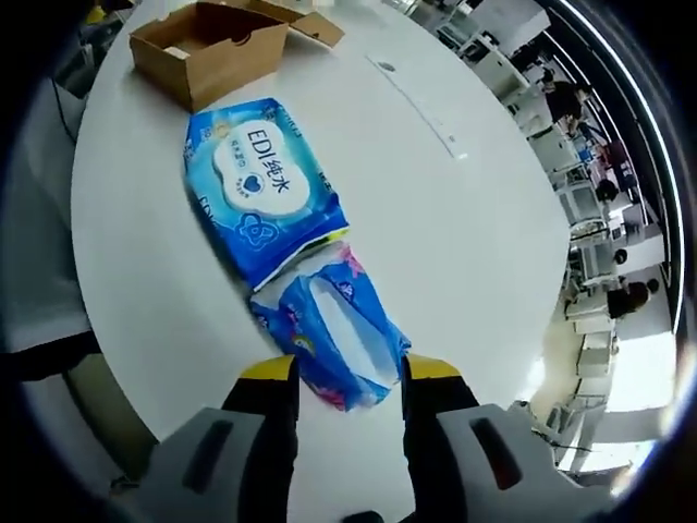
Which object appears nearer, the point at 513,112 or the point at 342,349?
the point at 342,349

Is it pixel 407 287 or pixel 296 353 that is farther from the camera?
pixel 407 287

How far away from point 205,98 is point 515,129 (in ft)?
2.909

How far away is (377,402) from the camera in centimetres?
15.8

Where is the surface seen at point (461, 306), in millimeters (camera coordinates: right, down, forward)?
(149, 66, 276)

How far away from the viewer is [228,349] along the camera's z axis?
17.5cm

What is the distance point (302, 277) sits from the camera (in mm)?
160

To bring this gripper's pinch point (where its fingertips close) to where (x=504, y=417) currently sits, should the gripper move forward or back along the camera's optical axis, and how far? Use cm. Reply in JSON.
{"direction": "back", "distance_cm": 8.2}

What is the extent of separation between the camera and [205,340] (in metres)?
0.169

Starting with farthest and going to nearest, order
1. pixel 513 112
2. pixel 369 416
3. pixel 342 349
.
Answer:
pixel 513 112, pixel 369 416, pixel 342 349

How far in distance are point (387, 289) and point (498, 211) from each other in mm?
289

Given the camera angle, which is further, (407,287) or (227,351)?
(407,287)

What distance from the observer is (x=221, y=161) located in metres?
0.166

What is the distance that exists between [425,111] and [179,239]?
432 millimetres

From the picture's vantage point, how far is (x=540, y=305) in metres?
0.369

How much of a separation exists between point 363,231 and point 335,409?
7.48 inches

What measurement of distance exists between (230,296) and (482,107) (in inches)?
29.38

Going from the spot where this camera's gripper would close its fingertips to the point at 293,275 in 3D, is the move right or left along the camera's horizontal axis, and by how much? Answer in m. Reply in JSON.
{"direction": "left", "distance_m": 0.052}

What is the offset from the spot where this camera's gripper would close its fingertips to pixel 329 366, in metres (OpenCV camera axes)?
(-0.026, 0.022, 0.023)

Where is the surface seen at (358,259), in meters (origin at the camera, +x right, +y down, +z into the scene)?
(0.010, 0.003, 0.238)

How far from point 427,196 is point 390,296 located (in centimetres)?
14.9

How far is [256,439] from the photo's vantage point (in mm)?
45

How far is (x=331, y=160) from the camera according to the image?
9.95 inches

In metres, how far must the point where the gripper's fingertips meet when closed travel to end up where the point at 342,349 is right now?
0.030

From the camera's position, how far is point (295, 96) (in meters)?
0.258

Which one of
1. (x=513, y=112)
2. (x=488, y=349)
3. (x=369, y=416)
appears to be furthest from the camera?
(x=513, y=112)

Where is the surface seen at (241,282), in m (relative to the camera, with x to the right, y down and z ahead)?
(-0.099, 0.023, 0.192)
